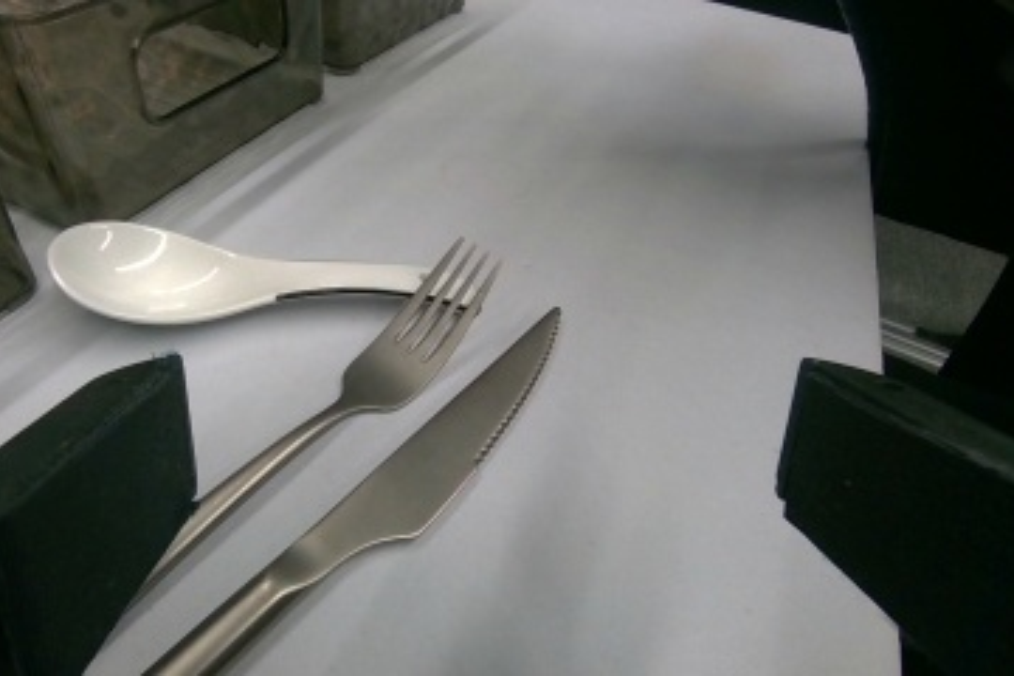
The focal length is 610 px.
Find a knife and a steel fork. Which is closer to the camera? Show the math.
Knife: pixel (404, 494), depth ~ 16.4 cm
Steel fork: pixel (398, 361), depth ~ 19.5 cm
Compare the depths: 16.4 < 19.5
Closer: knife
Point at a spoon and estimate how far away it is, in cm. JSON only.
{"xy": [133, 271], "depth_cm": 19.5}
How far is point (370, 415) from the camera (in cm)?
18.3
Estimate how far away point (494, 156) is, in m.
0.291
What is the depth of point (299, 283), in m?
0.203
